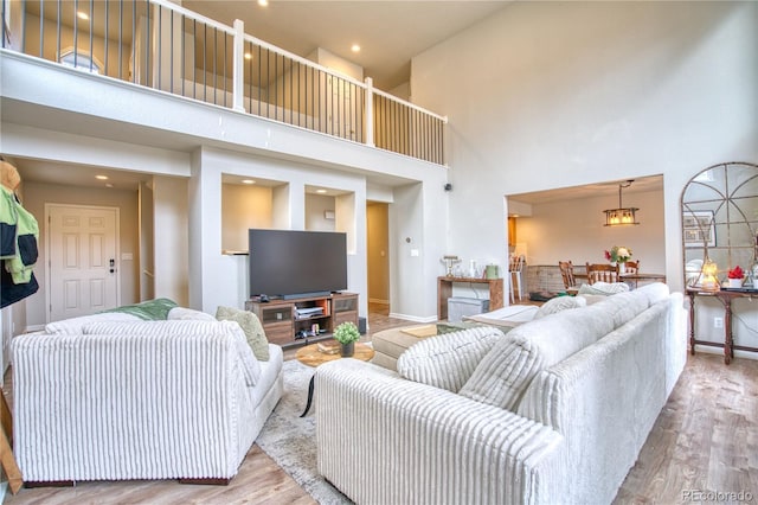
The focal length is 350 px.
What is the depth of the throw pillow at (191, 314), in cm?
215.3
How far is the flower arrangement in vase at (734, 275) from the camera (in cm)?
361.9
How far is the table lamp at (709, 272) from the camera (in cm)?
379.3
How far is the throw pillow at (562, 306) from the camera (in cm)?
231.4
